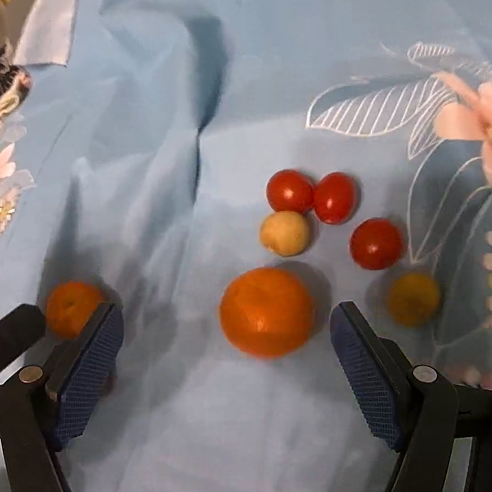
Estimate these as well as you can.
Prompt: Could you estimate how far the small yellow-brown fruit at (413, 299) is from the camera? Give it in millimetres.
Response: 135 mm

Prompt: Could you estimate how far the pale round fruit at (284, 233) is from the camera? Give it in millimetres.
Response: 178 mm

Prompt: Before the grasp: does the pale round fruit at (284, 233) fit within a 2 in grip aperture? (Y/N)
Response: Y

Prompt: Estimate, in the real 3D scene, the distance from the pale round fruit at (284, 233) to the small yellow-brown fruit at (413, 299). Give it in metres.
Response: 0.075 m

